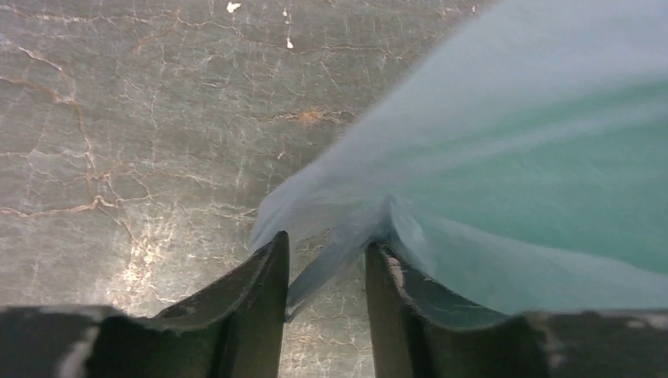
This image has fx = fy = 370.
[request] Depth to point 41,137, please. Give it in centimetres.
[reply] 22.2 cm
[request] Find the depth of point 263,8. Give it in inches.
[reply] 10.8 in
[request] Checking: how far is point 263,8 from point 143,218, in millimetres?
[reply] 174 mm
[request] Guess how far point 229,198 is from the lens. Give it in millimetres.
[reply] 252 mm
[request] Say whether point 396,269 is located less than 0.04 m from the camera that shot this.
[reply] no
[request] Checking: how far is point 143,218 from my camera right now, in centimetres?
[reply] 23.5 cm
